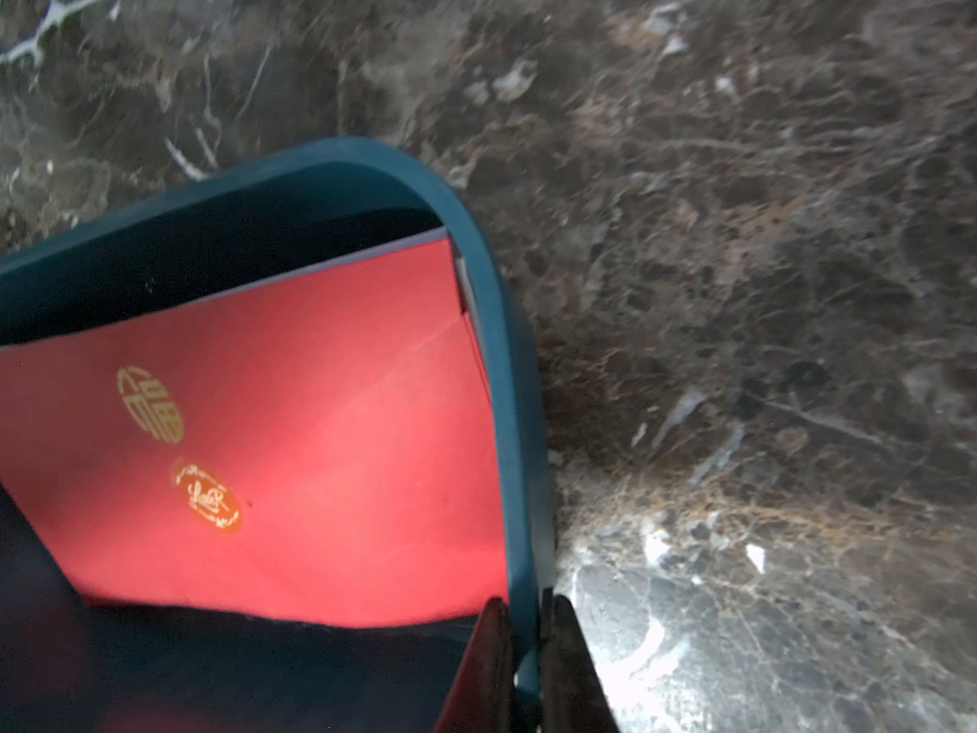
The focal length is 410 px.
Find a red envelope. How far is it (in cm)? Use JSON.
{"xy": [240, 451], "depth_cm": 12.8}
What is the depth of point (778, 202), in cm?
12.9
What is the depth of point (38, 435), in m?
0.153
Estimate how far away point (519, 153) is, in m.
0.156
